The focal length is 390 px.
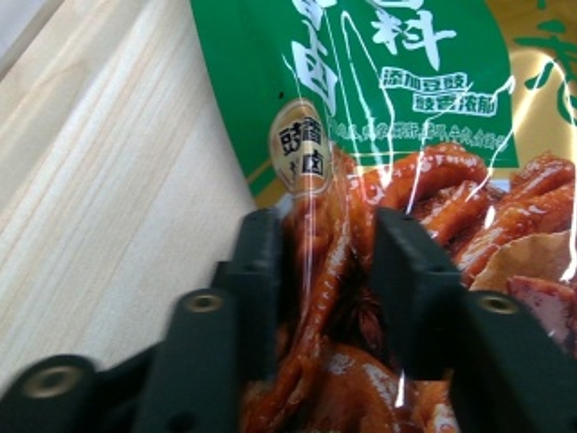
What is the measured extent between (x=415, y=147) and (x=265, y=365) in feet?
0.21

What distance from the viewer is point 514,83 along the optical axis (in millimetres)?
112

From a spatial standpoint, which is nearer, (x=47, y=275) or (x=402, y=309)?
(x=402, y=309)

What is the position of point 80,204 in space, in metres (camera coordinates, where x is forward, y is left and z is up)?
(0.119, 0.063, 0.004)

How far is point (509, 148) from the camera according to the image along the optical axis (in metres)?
0.10

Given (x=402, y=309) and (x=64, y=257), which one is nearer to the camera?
(x=402, y=309)

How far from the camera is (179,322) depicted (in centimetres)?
6.4

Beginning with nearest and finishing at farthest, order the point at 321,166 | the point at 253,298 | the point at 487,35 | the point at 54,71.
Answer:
the point at 253,298
the point at 321,166
the point at 487,35
the point at 54,71

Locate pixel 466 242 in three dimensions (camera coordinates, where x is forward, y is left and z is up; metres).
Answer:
(0.094, -0.043, -0.006)

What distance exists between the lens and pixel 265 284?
0.240 ft

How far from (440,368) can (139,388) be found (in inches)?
2.14

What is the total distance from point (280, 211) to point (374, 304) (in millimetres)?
31

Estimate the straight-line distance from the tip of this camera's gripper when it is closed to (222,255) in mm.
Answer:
30

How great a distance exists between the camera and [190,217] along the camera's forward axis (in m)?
0.12

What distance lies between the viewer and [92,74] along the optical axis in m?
0.14

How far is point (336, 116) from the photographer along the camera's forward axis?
0.337 ft

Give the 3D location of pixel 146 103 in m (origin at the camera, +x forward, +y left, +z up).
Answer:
(0.132, 0.048, 0.038)

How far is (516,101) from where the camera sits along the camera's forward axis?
0.357 ft

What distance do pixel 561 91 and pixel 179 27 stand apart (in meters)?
0.13

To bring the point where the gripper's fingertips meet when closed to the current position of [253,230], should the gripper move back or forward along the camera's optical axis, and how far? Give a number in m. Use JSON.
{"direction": "back", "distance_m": 0.025}

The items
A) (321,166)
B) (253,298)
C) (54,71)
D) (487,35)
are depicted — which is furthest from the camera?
(54,71)

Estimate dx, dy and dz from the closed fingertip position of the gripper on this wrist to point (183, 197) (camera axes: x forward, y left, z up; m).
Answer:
(0.008, 0.043, 0.013)

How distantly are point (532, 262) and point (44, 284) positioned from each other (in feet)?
0.42

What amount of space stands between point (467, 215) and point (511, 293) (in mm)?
20

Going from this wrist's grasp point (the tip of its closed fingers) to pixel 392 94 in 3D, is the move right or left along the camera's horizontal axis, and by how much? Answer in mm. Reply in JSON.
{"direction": "right", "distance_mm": 17}

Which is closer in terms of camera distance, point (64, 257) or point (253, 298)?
point (253, 298)

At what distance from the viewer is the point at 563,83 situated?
0.365 feet
